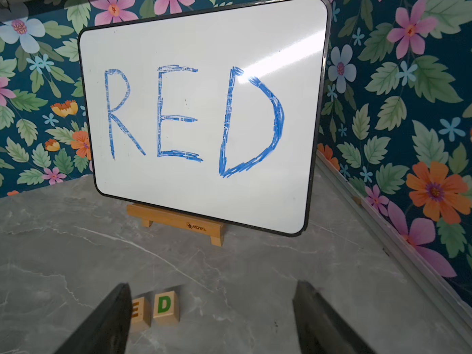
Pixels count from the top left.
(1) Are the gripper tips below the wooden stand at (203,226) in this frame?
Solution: yes
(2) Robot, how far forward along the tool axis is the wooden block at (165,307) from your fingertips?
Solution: about 13.8 cm
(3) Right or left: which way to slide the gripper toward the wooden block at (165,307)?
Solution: left
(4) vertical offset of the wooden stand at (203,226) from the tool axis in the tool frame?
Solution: down 16.4 cm
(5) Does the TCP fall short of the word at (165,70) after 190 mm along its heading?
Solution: yes
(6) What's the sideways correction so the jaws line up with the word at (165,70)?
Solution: left 6.7 cm
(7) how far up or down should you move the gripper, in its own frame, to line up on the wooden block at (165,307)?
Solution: down 22.0 cm
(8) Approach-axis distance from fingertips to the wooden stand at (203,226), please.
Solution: about 23.2 cm
